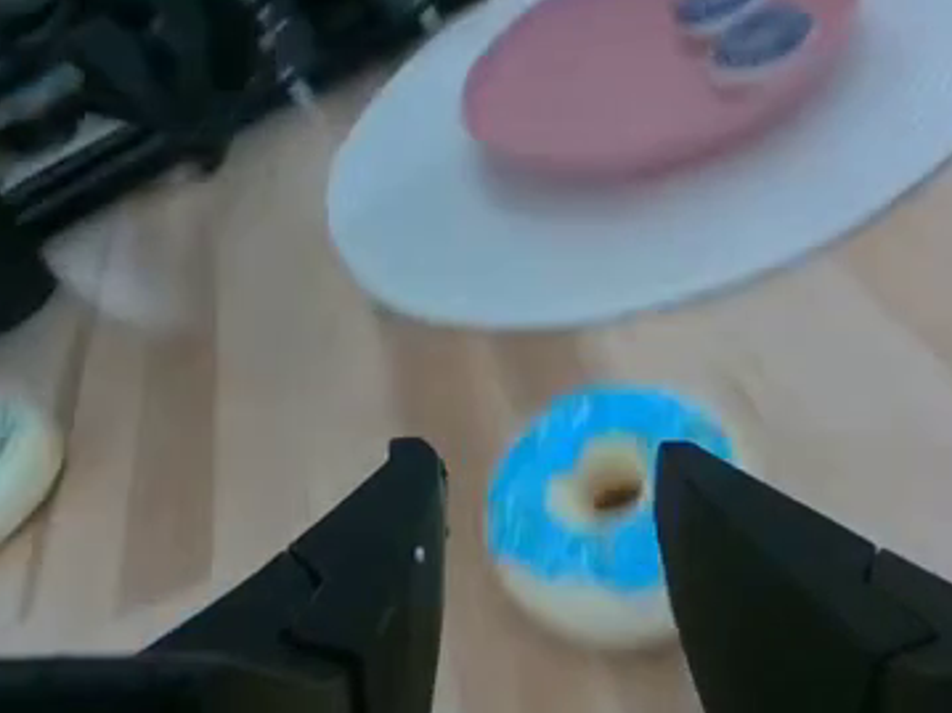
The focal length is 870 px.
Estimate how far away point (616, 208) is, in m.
0.380
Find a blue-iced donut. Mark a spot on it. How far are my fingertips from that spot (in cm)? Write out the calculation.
Where the fingertips would meet: pixel (553, 478), depth ≈ 10.9 cm
Blue-iced donut: pixel (568, 531), depth ≈ 24.2 cm
Ahead = object depth - fingertip depth = 24.2 - 10.9 = 13.3 cm
Right of the fingertips ≈ 1.7 cm
Down from the fingertips ≈ 3.8 cm
Straight-line distance = √(ahead² + right² + down²) = √(13.3² + 1.7² + 3.8²) = 13.9 cm
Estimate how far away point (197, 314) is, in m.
0.477
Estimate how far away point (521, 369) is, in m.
0.340
